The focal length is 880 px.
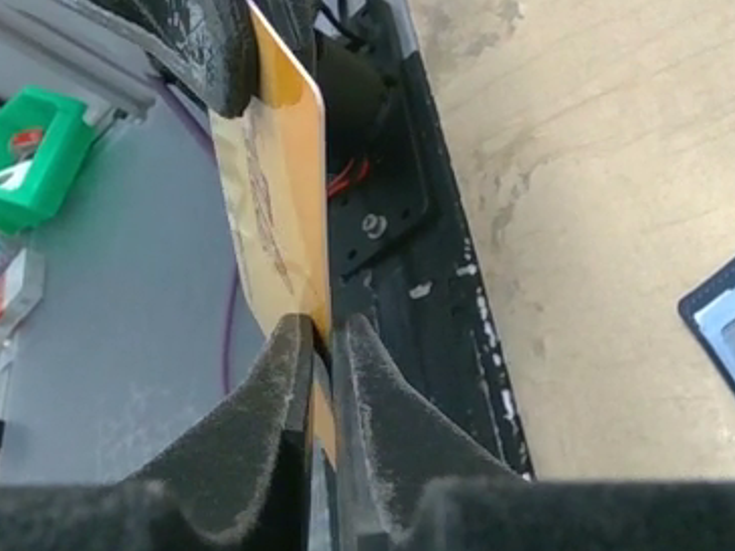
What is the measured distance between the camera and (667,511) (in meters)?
0.034

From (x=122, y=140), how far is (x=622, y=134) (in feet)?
1.877

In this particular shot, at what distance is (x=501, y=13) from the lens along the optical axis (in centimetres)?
48.3

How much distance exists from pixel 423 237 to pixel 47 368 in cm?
43.8

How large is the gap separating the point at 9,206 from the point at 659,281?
675mm

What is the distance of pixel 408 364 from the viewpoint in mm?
427

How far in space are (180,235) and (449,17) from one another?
0.876 ft

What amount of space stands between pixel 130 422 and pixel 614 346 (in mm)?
374

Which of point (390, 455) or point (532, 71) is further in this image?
point (532, 71)

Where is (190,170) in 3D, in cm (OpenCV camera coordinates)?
(-14.2, -8.4, 69.5)

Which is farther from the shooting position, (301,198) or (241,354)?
(241,354)

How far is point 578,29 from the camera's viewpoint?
433mm

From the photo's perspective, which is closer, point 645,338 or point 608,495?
point 608,495

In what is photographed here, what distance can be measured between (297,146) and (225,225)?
49.4 centimetres

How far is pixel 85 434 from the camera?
0.652 meters

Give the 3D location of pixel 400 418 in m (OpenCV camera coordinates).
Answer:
(0.003, 0.015, 0.096)

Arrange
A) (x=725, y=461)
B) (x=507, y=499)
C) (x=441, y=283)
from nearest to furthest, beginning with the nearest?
(x=507, y=499) → (x=725, y=461) → (x=441, y=283)

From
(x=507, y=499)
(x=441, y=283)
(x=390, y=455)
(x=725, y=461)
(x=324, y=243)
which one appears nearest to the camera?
(x=507, y=499)

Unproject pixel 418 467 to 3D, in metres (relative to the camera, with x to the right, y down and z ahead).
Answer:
(0.005, 0.017, 0.081)

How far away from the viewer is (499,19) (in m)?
0.483

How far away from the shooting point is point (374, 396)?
0.103 metres

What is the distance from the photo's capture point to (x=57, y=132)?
840mm

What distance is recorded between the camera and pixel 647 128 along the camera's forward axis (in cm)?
37.7
